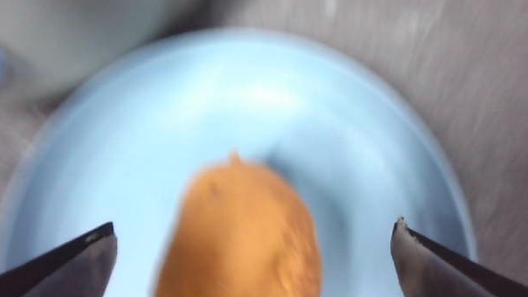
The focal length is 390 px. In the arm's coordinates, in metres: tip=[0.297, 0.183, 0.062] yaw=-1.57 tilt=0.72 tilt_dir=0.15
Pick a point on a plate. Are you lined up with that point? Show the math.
Plate: at (191, 97)
Spot straight below the gripper: (255, 232)
Offset right in the image ≈ -0.038 m
Offset up in the image ≈ 0.074 m
Image right, in the arm's axes = (cos(yaw), sin(yaw)) = (cos(-1.57), sin(-1.57)) = (0.001, -1.000)
Image up, in the arm's axes = (-sin(yaw), cos(yaw)) = (1.000, 0.001)
Move = offset right · image right + offset up · image up = -0.038 · (0.001, -1.000) + 0.074 · (1.000, 0.001) = (0.074, 0.038) m
Goal = tip + move = (0.297, 0.183) + (0.074, 0.038) = (0.371, 0.221) m
Distance to move = √(0.074² + 0.038²) = 0.083 m
Lined up (within 0.02 m)? 0.083 ≥ 0.02, so no
